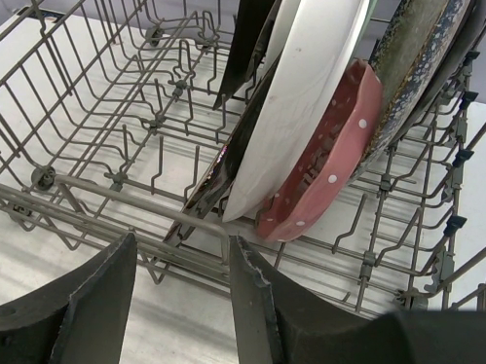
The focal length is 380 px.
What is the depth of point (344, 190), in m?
0.48
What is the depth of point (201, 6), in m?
0.63
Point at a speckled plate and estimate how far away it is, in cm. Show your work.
Position in the image: (326, 164)
Opposite edges: (276, 239), (376, 77)
Apparent size = √((376 − 276)² + (239 − 77)²) = 190 px
Real size ≈ 15.7 cm
Distance from the camera = focal length × real size ÷ apparent size = 380 × 15.7 ÷ 190 = 31.4 cm
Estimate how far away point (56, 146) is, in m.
0.57
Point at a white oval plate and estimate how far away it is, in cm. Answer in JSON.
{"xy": [311, 67], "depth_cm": 20.1}
